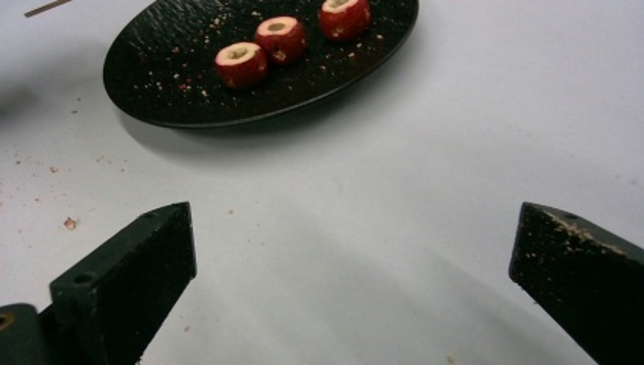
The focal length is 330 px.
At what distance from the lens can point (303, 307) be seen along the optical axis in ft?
0.405

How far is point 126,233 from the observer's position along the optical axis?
0.237 ft

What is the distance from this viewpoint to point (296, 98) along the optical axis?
0.164 metres

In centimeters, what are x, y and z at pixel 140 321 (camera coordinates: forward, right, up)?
(6.7, -3.7, -2.8)

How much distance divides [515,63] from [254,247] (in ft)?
0.569

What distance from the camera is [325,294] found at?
12.5 cm

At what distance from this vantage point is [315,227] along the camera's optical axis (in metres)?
0.143

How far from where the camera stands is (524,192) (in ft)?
0.450

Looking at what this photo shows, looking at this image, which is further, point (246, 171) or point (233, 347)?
point (246, 171)

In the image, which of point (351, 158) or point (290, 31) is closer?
point (351, 158)

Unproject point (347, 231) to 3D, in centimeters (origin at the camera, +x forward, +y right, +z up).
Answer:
(14.0, 1.1, -2.1)

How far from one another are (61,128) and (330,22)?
0.623ft

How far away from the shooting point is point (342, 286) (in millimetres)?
126

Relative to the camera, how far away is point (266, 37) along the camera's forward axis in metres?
0.190

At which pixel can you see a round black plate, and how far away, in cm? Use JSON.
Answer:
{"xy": [166, 92], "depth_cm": 19.7}

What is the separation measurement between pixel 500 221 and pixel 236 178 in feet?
0.398

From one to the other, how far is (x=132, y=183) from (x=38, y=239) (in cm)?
5.0

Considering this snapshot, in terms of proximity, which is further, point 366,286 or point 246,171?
point 246,171
